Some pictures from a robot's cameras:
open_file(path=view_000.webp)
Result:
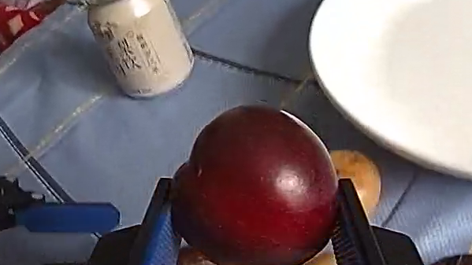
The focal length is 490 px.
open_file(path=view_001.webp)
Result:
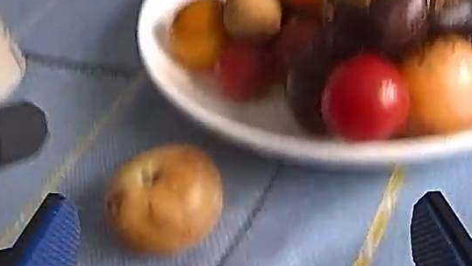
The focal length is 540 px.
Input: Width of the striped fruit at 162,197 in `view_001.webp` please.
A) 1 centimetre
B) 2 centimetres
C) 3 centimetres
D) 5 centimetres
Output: D
